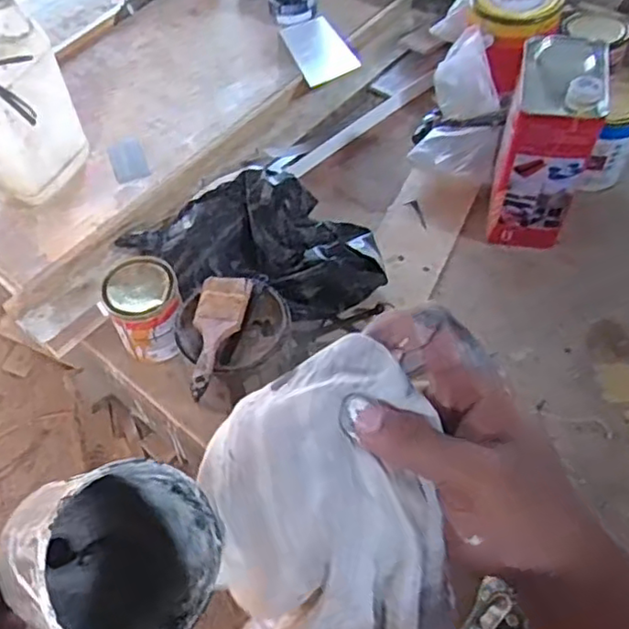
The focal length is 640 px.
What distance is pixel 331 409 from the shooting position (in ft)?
0.948

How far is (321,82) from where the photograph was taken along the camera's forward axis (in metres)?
1.200

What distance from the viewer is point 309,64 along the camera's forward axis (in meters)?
1.254

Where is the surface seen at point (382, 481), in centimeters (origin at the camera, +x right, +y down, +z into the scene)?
(3.0, 7.9, 29.6)

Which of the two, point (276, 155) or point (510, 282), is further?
point (276, 155)

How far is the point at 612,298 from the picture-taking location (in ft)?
3.108

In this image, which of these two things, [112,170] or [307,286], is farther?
[112,170]

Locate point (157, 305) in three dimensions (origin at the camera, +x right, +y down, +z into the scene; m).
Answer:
(-0.222, -0.008, 0.863)

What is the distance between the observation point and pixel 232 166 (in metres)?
1.152

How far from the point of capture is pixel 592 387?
2.997 feet

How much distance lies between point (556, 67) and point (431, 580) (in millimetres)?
770

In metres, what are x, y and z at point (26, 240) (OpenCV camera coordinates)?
(-0.515, -0.126, 1.095)

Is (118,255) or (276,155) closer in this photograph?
(118,255)

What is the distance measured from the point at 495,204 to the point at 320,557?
815 mm

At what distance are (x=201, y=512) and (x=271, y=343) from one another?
1.749 ft

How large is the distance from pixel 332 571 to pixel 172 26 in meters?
1.432

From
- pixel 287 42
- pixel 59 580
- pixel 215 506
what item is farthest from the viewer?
pixel 287 42

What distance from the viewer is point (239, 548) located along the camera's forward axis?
0.292m

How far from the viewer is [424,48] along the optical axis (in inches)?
51.48

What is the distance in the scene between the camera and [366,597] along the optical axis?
31.3cm

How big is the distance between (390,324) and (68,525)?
204mm

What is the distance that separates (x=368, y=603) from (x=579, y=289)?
75.3 centimetres

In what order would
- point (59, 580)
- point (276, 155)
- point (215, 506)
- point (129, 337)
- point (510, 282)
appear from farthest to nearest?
point (276, 155)
point (510, 282)
point (129, 337)
point (59, 580)
point (215, 506)
